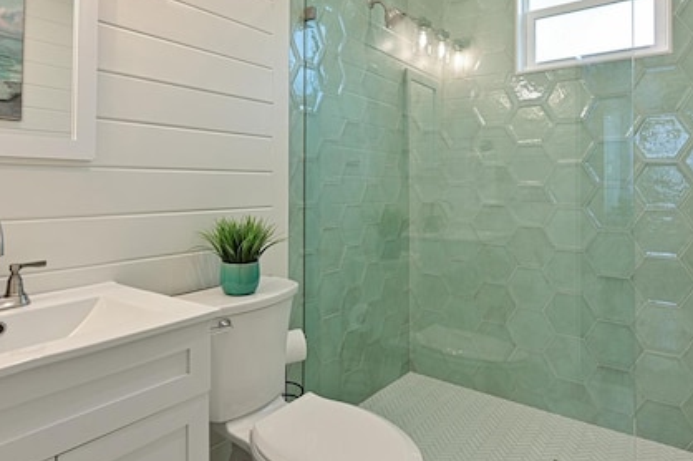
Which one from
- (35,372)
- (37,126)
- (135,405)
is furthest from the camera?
(37,126)

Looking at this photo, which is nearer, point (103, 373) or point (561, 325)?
point (103, 373)

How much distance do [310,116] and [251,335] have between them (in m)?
1.03

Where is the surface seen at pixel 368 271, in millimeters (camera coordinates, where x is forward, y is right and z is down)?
(2203, 99, 180)

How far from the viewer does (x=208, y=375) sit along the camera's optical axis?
109cm

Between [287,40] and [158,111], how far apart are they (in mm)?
705

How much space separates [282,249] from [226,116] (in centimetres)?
58

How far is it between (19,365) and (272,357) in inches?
31.1

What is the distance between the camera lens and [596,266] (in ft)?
5.89

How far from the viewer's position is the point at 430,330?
223 centimetres

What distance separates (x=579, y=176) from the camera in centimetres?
177

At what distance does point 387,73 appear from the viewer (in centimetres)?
206

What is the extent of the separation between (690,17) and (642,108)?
390 millimetres

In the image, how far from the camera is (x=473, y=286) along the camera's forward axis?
2135 mm

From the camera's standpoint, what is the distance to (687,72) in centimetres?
194

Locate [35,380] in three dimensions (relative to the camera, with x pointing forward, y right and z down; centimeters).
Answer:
(78, -51, 24)

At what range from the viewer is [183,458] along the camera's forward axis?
105 centimetres

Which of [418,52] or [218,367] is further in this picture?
[418,52]

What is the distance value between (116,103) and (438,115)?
4.24 ft

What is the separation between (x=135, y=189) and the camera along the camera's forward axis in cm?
139

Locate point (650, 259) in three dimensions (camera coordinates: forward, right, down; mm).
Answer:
(2080, 1298, 116)

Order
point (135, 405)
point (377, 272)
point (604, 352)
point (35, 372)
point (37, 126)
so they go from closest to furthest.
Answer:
point (35, 372)
point (135, 405)
point (37, 126)
point (604, 352)
point (377, 272)

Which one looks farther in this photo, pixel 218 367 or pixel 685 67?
pixel 685 67
